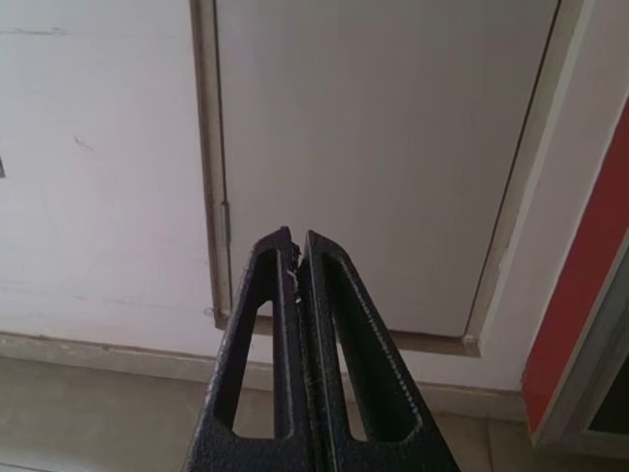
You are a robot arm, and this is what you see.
dist the surface at (69, 203) to the surface at (594, 464) (centimetres)?
119.3

Quick one: depth of the surface at (522, 90) (centimetres)?
103.7

depth of the surface at (11, 30)
(Unit: centimetres)
98.8

Check: the surface at (29, 134) nearer than 47 cm to camera?
No

Need depth of the surface at (594, 464) from the camera. (Unit: centimetres)
133.2

how far is it the surface at (29, 134) to the surface at (11, 30)
(Unit: centimetres)
18.7

